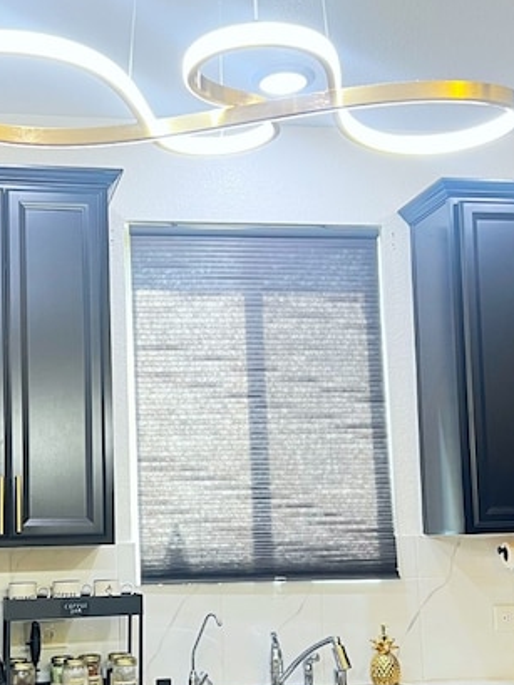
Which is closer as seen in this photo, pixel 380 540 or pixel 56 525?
pixel 56 525

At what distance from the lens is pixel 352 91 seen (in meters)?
1.50

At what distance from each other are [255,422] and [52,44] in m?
2.37

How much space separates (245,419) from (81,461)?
75cm

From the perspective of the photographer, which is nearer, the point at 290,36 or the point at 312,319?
the point at 290,36

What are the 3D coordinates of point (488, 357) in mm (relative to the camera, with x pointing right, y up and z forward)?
(743, -55, 3573)

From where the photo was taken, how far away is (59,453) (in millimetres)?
3169

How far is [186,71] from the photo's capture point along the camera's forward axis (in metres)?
1.53

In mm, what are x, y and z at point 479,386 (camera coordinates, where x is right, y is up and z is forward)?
(713, -145, 3547)

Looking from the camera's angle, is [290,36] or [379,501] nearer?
[290,36]

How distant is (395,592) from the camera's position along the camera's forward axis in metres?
3.71

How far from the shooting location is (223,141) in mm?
1828

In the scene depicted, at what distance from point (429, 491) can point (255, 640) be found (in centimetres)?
80

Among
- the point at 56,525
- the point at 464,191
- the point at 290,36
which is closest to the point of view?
the point at 290,36

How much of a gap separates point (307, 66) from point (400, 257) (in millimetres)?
943

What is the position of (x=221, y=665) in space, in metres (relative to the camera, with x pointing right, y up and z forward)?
(-0.11, -1.07, 3.49)

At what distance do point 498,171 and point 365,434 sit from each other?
1.12m

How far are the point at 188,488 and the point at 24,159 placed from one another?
122cm

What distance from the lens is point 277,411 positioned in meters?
3.78

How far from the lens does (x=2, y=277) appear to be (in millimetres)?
3214

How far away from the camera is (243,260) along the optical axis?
3864 mm

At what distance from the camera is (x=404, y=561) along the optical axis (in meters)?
3.75

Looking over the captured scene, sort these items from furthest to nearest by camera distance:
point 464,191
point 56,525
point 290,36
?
point 464,191 → point 56,525 → point 290,36
